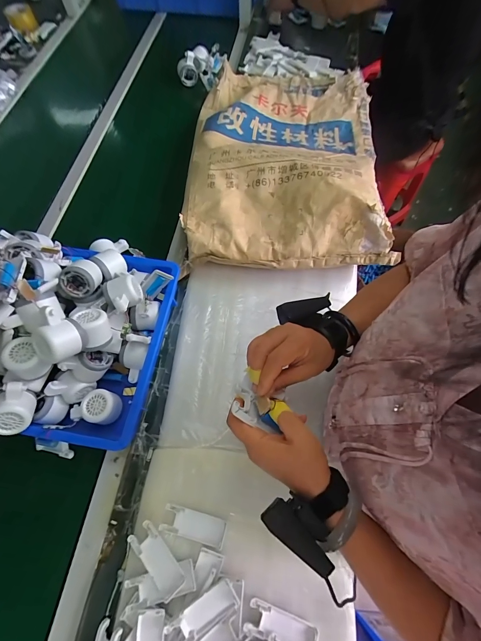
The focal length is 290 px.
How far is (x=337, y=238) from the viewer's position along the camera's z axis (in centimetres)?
61.2

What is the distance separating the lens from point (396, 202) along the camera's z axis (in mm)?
1625

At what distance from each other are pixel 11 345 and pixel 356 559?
53.9 centimetres

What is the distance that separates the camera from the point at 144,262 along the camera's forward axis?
0.611 meters

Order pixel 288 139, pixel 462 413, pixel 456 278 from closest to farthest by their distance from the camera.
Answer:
1. pixel 462 413
2. pixel 456 278
3. pixel 288 139

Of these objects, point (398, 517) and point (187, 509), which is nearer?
point (398, 517)

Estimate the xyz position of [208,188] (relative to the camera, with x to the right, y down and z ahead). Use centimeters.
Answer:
(-7.2, -29.7, 65.4)

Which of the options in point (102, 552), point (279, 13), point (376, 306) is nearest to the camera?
point (376, 306)

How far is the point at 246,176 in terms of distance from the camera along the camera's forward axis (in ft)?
2.138

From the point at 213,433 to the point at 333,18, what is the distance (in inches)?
60.40

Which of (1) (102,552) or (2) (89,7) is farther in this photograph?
(2) (89,7)

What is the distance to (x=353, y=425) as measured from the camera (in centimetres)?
32.1

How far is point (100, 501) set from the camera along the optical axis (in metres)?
0.497

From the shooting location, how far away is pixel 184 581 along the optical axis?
1.441 feet

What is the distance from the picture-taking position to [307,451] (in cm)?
28.8

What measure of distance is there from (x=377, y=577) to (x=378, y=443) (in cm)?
14.4

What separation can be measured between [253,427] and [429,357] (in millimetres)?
187

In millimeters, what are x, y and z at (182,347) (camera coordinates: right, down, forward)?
(-122, 57, 606)

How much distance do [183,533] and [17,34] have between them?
1.627 meters

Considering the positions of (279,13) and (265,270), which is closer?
(265,270)

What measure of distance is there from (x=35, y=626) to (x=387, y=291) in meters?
0.846

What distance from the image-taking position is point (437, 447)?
8.94 inches

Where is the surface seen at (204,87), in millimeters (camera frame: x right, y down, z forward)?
(-119, -770, 958)
